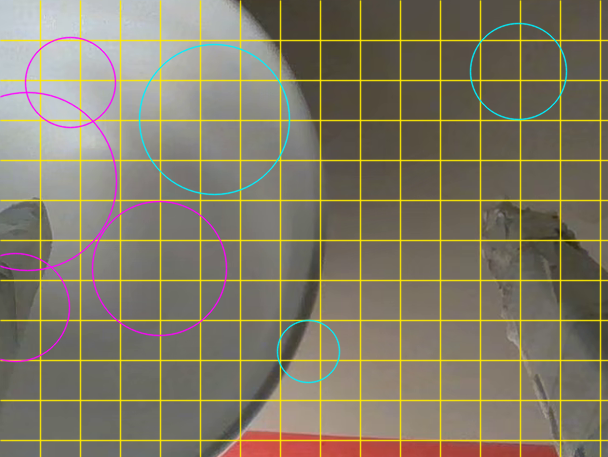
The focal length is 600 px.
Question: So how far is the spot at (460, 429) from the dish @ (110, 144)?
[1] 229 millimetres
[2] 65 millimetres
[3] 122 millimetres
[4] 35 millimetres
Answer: 3

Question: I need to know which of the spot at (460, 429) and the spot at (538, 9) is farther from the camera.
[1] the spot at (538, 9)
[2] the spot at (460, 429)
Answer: 1

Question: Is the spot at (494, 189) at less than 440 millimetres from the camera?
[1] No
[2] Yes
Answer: 2

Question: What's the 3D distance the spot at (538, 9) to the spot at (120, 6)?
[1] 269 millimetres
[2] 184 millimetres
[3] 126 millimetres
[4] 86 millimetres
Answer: 3

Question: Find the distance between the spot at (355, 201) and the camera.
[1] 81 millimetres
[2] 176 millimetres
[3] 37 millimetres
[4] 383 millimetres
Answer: 2

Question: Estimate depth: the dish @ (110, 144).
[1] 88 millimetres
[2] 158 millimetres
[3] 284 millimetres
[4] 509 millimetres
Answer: 2

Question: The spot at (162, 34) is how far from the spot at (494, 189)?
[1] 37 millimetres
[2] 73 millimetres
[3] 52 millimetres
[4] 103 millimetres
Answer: 4

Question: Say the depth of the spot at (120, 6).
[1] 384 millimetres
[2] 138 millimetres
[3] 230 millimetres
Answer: 2

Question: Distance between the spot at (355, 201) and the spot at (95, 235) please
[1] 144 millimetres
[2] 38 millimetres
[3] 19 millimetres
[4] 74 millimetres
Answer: 4

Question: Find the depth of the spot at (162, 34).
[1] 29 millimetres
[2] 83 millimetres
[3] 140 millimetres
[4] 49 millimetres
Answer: 3

